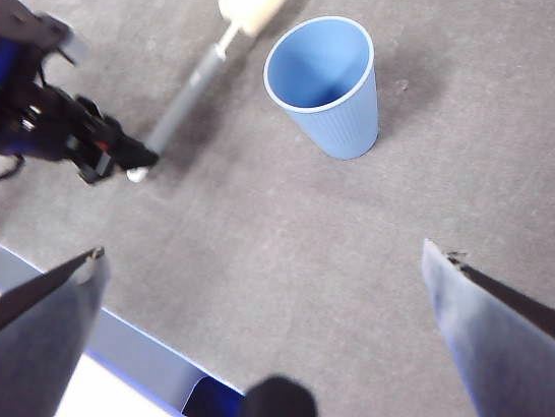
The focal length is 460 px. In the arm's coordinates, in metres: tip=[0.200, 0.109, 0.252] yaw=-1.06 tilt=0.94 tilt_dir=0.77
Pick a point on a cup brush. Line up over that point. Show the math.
Cup brush: pixel (206, 66)
Where the gripper would land: (373, 368)
Error right in the picture ≈ -0.143 m
Error up in the picture ≈ 0.300 m
Picture right, in the arm's axes = (cos(yaw), sin(yaw)) = (cos(-1.06), sin(-1.06)) = (0.489, -0.872)
Picture up, in the arm's axes = (-sin(yaw), cos(yaw)) = (0.872, 0.489)
Move = error right × picture right + error up × picture up = -0.143 × (0.489, -0.872) + 0.300 × (0.872, 0.489) = (0.192, 0.271) m
Target = tip + move = (0.200, 0.109) + (0.192, 0.271) = (0.392, 0.380) m
Length of the move = √(0.192² + 0.271²) = 0.332 m
Lined up before moving (within 0.02 m)? 0.332 ≥ 0.02, so no
